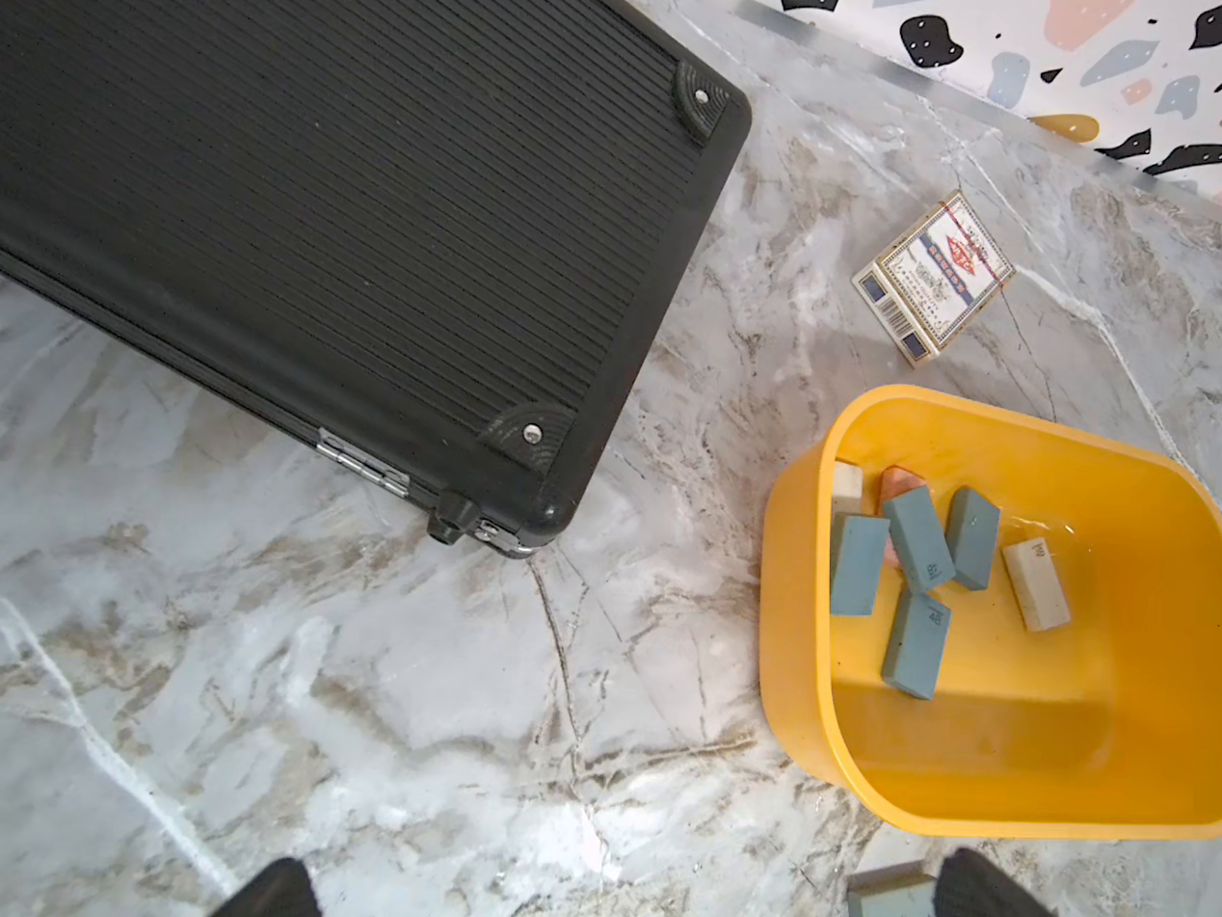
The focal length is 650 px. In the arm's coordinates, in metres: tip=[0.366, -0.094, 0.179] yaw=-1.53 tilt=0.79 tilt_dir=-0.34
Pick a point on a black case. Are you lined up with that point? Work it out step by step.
Black case: pixel (214, 169)
Spot straight below the gripper: (473, 767)
Error right in the picture: about -0.096 m
Error up in the picture: about 0.173 m
Picture right, in the arm's axes = (cos(yaw), sin(yaw)) = (cos(-1.53), sin(-1.53)) = (0.041, -0.999)
Picture up, in the arm's axes = (-sin(yaw), cos(yaw)) = (0.999, 0.041)
Move = error right * picture right + error up * picture up = -0.096 * (0.041, -0.999) + 0.173 * (0.999, 0.041) = (0.169, 0.103) m
Target = tip + move = (0.366, -0.094) + (0.169, 0.103) = (0.535, 0.009) m
Distance to move = sqrt(0.169^2 + 0.103^2) = 0.198 m
Lined up (within 0.02 m)? 0.198 >= 0.02, so no
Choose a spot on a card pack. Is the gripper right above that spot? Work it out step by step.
Card pack: pixel (934, 272)
Spot straight below the gripper: (473, 767)
Error right in the picture: about 0.230 m
Error up in the picture: about 0.231 m
Picture right, in the arm's axes = (cos(yaw), sin(yaw)) = (cos(-1.53), sin(-1.53)) = (0.041, -0.999)
Picture up, in the arm's axes = (-sin(yaw), cos(yaw)) = (0.999, 0.041)
Move = error right * picture right + error up * picture up = 0.230 * (0.041, -0.999) + 0.231 * (0.999, 0.041) = (0.240, -0.220) m
Target = tip + move = (0.366, -0.094) + (0.240, -0.220) = (0.606, -0.314) m
Distance to move = sqrt(0.240^2 + (-0.220)^2) = 0.326 m
Lined up (within 0.02 m)? 0.326 >= 0.02, so no
